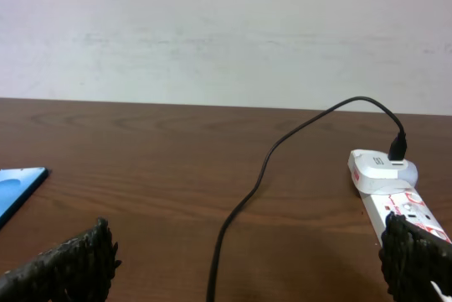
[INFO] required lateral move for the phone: left
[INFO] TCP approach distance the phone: 24 centimetres
